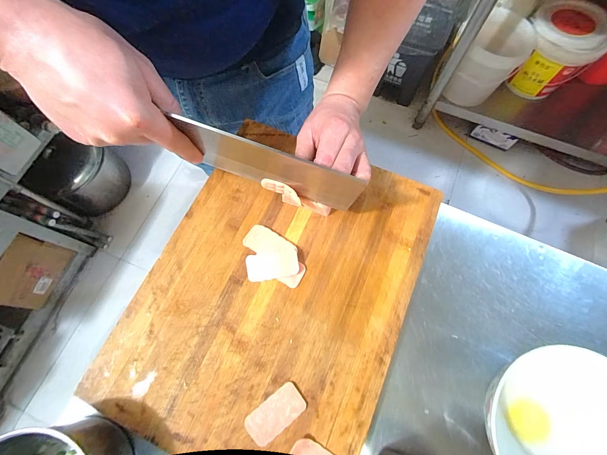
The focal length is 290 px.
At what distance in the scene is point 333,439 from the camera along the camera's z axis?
0.958 feet

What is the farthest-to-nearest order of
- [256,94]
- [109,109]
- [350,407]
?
1. [256,94]
2. [350,407]
3. [109,109]

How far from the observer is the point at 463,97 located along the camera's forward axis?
1.176m

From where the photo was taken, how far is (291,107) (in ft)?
1.772

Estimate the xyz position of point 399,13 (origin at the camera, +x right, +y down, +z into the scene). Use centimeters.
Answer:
(11.1, -24.9, 33.6)

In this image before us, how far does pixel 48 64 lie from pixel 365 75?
31.6 centimetres

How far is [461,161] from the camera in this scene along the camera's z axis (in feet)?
4.528

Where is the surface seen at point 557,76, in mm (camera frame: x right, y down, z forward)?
(991, -590, 1135)

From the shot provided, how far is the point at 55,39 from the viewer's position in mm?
200

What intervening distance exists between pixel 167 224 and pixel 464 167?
1402 mm

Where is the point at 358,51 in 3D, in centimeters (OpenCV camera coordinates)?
(6.8, -21.7, 35.5)

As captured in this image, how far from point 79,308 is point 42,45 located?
4.132ft

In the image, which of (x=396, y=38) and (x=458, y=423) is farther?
(x=396, y=38)

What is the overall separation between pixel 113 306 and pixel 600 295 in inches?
55.23

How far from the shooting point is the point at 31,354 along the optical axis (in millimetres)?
1046

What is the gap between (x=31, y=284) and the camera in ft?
3.267

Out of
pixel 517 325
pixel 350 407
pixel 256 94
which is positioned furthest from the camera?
pixel 256 94

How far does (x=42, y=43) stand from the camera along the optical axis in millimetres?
197

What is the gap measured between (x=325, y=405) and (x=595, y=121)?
1.964 metres

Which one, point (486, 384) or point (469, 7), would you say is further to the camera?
point (469, 7)

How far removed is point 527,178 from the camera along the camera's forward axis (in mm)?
1399

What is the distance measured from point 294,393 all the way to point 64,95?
33.6 cm

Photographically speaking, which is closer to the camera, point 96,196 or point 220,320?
point 220,320
